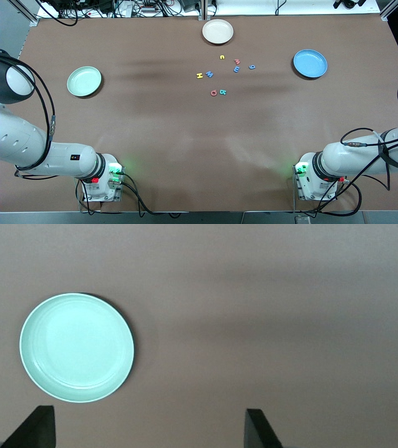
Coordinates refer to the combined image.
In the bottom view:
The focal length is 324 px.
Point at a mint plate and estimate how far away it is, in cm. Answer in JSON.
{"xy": [77, 348], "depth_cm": 58.3}
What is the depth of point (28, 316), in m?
0.57
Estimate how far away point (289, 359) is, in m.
0.59
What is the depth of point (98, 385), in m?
0.59
